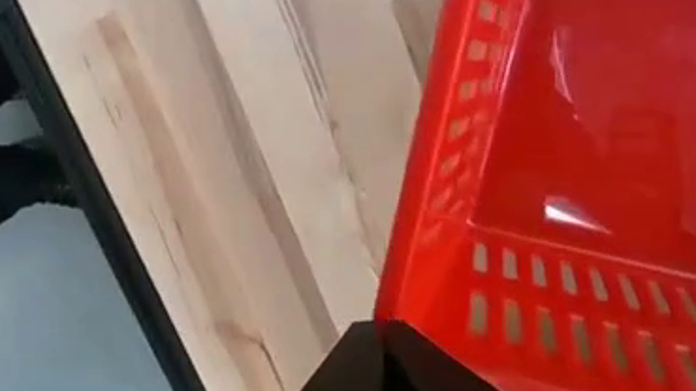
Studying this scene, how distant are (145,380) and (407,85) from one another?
1265mm

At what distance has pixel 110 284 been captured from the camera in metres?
1.309

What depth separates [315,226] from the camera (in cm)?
32.7

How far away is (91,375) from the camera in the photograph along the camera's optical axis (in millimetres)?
1387

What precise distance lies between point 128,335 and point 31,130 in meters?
0.484

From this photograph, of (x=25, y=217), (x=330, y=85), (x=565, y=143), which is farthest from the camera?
(x=25, y=217)

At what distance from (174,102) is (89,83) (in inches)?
1.96

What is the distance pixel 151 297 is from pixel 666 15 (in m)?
0.295

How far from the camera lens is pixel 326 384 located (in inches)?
3.03

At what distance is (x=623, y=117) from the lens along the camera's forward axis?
259 mm

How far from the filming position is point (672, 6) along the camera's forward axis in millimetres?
247

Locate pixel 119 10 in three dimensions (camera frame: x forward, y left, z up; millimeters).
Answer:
(317, 118, 95)

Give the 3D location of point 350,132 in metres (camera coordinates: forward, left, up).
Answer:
(0.311, -0.001, 0.031)

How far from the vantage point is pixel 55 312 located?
1356 mm

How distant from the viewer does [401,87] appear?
30.1 centimetres

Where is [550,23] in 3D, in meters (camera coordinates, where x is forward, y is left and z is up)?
(0.257, -0.082, 0.069)

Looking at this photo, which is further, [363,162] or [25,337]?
[25,337]

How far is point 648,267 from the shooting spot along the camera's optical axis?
0.885 ft

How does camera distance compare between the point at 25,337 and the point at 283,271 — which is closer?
the point at 283,271

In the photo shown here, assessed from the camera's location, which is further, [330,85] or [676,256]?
[330,85]

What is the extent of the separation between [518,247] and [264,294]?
0.146 meters

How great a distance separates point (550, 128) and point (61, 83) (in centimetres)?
25.4

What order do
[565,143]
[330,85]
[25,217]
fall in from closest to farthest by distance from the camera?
[565,143] < [330,85] < [25,217]
